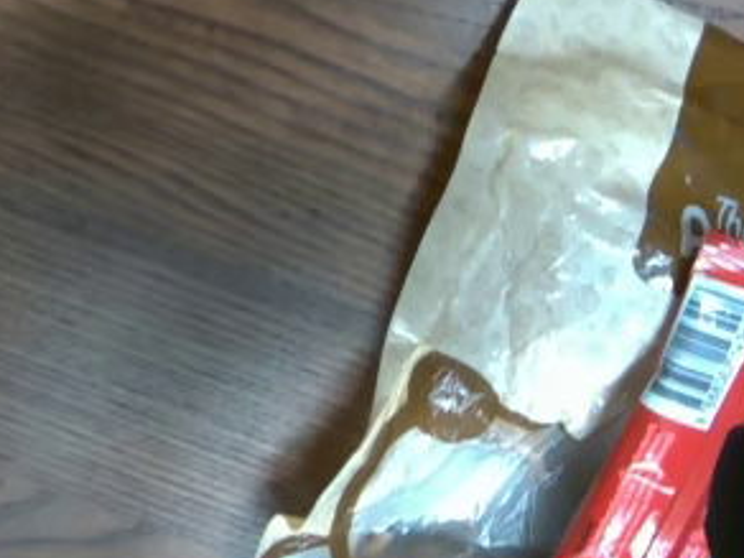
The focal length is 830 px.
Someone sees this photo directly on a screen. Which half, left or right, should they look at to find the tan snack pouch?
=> right
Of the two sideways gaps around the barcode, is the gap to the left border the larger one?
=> yes
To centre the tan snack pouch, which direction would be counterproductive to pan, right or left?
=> left
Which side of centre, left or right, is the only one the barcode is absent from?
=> left
